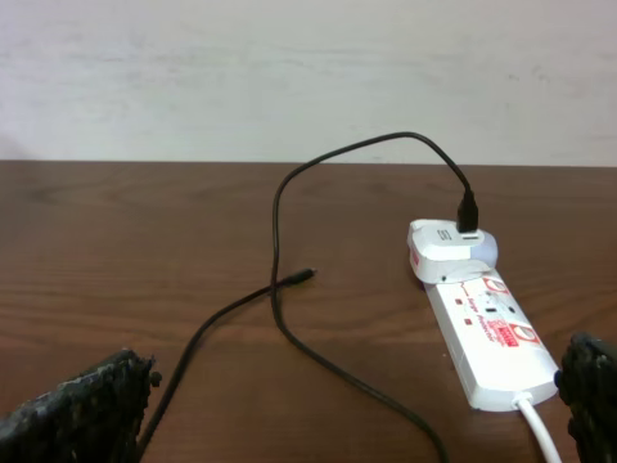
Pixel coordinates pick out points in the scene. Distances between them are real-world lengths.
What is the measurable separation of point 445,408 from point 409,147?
16.07 inches

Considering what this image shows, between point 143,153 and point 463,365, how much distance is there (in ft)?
1.695

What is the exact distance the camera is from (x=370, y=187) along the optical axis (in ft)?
1.798

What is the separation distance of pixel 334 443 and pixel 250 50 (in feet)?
1.521

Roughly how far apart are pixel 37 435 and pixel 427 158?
59.5cm

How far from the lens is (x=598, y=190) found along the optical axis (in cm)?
53.6

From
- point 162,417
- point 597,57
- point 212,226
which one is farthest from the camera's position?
point 597,57

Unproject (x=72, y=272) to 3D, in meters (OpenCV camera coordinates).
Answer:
(-0.217, 0.037, 0.401)

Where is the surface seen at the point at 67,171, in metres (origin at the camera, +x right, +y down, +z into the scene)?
(-0.325, -0.081, 0.587)

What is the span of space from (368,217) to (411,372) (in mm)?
219

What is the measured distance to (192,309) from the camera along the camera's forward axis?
1.168 feet

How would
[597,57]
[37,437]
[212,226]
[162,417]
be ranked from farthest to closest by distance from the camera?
[597,57] → [212,226] → [162,417] → [37,437]

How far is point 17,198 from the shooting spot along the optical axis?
0.522 meters

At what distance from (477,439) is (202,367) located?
0.626 ft

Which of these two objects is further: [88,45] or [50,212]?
[88,45]

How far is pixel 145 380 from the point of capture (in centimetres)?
9.4

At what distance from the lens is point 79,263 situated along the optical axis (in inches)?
16.24

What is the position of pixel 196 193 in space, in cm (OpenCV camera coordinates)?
(-13.8, -4.7, 53.1)

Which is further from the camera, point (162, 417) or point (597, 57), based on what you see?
point (597, 57)

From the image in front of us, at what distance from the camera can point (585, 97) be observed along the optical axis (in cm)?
54.0

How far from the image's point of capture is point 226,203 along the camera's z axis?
1.667 ft

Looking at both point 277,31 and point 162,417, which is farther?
point 277,31

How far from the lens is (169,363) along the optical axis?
308 millimetres
